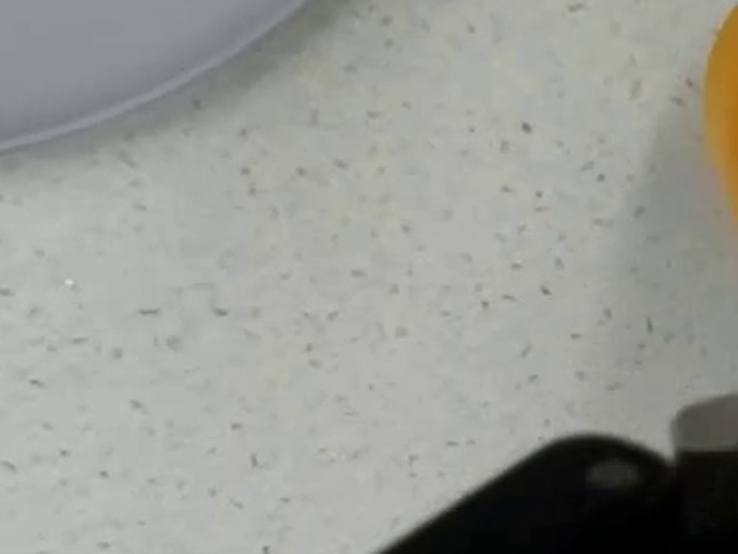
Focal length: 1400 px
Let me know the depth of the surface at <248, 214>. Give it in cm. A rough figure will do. 32 centimeters
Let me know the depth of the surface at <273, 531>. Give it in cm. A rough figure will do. 37 centimeters
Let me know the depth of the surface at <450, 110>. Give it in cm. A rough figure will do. 31 centimeters
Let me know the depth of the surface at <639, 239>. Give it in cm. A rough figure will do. 33 centimeters
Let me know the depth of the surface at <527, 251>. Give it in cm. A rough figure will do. 33 centimeters
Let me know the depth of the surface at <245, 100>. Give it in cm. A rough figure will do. 30 centimeters
